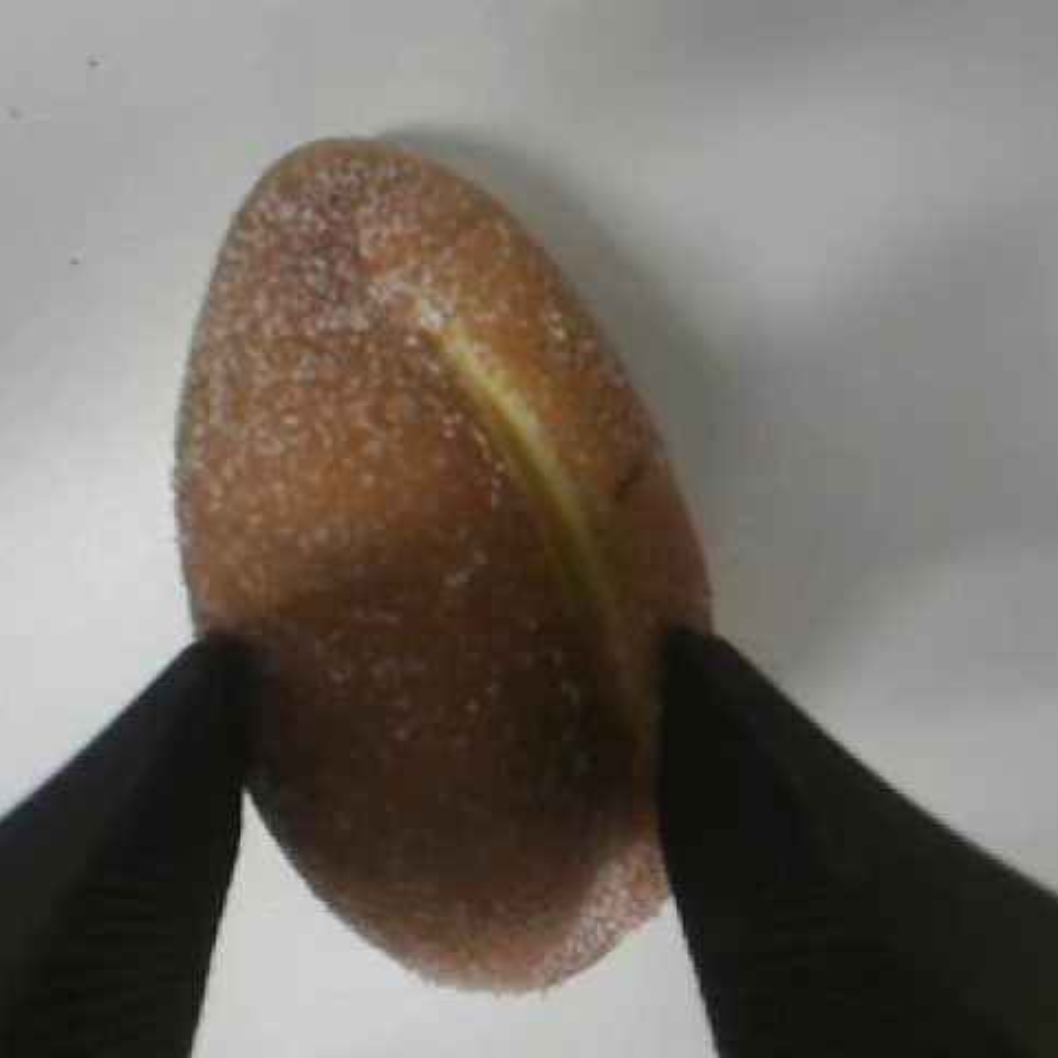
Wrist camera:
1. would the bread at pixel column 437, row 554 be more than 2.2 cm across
Yes.
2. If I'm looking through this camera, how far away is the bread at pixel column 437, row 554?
11.1 cm.
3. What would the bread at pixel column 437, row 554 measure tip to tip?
10.1 cm.
